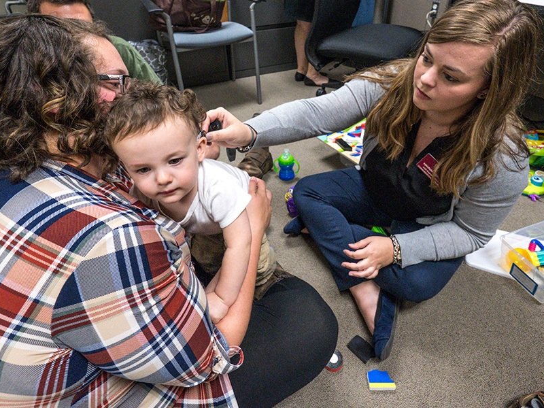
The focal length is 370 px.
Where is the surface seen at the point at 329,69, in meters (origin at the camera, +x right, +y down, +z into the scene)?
(0.51, -1.19, 3.28)

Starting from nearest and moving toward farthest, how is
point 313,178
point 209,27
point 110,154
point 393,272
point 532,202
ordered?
point 110,154, point 393,272, point 313,178, point 532,202, point 209,27

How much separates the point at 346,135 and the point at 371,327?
118cm

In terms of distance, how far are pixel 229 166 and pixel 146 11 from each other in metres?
2.31

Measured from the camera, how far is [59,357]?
0.54 meters

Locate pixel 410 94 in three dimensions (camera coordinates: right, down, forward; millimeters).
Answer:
(412, -325, 1114)

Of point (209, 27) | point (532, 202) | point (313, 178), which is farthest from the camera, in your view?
point (209, 27)

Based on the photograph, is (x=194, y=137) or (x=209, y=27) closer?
(x=194, y=137)

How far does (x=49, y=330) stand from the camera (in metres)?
0.52

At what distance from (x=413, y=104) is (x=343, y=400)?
36.5 inches

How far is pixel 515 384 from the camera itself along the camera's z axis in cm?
118

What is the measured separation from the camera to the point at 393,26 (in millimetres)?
2405

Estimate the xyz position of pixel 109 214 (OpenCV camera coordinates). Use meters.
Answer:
(-0.25, 0.02, 0.55)

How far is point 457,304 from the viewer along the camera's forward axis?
1415 mm

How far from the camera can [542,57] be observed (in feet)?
8.15

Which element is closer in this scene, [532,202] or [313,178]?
[313,178]

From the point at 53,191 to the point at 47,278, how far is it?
0.43 feet

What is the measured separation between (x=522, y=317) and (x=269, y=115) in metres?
1.17

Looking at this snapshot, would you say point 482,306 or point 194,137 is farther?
point 482,306

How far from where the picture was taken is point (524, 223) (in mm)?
1742

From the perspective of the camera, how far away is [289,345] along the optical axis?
0.90 meters

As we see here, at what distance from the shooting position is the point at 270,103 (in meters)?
2.88

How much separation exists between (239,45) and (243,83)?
0.32 metres
